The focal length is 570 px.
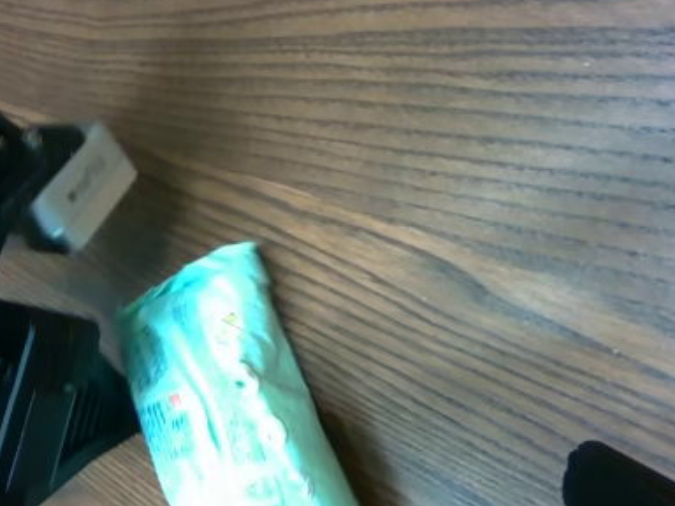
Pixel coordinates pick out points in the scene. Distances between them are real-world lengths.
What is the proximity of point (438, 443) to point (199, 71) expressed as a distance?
17.4 centimetres

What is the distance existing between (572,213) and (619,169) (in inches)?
0.69

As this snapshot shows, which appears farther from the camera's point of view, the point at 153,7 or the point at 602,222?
the point at 153,7

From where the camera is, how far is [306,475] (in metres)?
0.185

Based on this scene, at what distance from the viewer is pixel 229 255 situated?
0.211m

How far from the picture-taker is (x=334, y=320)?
0.681ft

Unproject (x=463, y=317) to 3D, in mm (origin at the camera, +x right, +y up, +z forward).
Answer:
(40, -21, 189)

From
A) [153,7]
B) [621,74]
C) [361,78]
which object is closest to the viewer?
[621,74]

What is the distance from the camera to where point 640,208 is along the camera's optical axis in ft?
0.555

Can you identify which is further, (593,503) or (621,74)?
(621,74)

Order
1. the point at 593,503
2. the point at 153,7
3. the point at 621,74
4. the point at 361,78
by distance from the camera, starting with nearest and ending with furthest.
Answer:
the point at 593,503 < the point at 621,74 < the point at 361,78 < the point at 153,7

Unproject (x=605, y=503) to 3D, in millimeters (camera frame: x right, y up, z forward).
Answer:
(40, -38, 88)

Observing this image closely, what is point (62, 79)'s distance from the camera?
273 millimetres

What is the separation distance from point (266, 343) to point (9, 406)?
8.5 centimetres

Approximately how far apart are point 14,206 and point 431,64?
0.143 metres

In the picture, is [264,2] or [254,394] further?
[264,2]

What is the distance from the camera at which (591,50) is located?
0.578ft

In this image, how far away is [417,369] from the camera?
0.638 feet

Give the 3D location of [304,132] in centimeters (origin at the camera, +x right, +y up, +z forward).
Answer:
(-1.3, 4.5, 21.5)

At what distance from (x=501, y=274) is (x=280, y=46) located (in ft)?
0.394

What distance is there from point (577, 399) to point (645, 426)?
0.72 inches

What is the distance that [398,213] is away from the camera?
19.9 centimetres

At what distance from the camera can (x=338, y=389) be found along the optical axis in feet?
0.677
